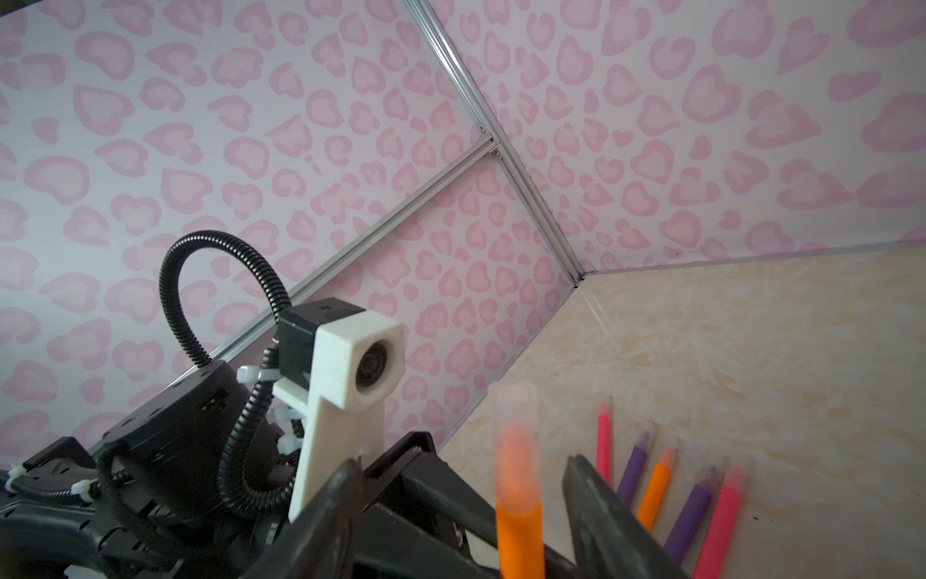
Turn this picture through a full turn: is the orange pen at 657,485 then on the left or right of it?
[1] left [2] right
2
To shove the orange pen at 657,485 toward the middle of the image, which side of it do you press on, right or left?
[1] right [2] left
1
